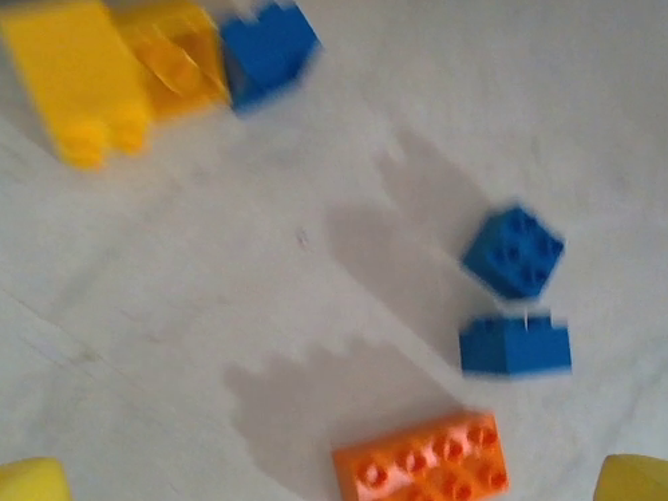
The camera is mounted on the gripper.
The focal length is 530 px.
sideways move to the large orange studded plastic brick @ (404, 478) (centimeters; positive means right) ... 2.8
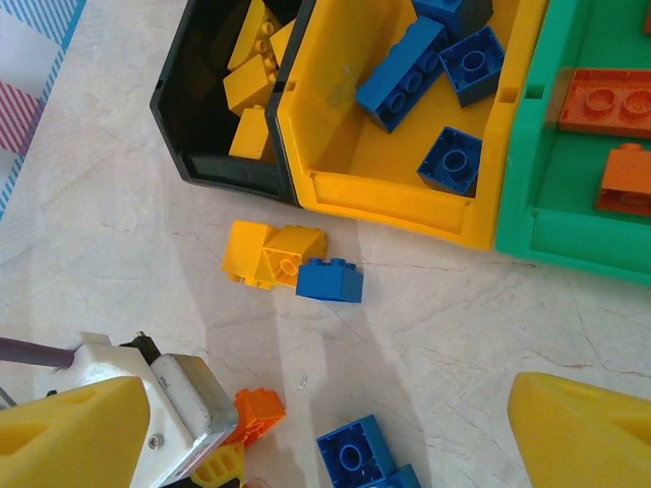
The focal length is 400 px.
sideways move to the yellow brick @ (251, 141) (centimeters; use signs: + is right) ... -5.3
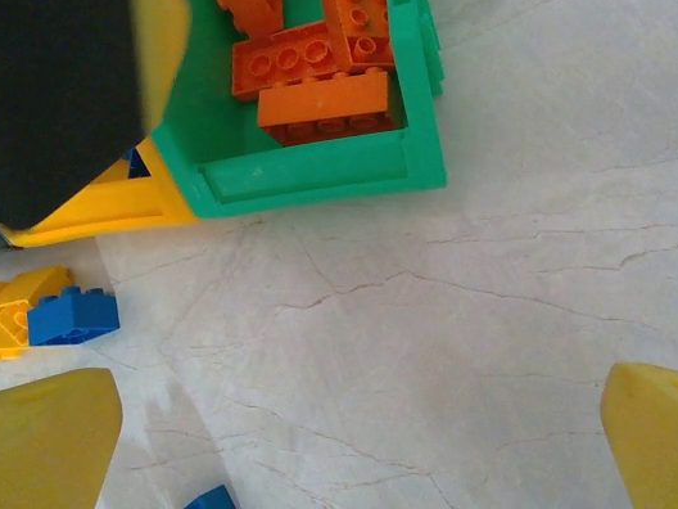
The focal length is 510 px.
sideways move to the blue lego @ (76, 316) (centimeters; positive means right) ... -14.3
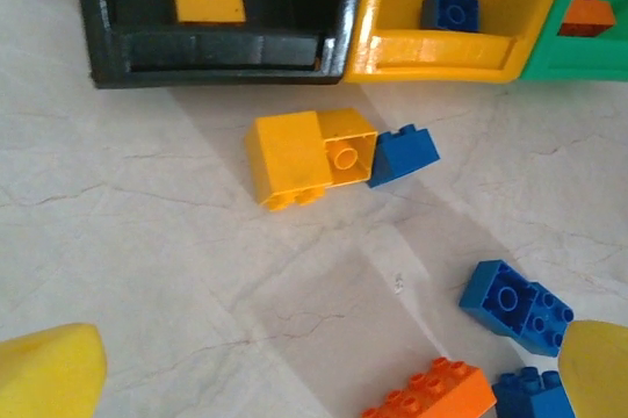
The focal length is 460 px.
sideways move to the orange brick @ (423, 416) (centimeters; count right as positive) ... 4.4
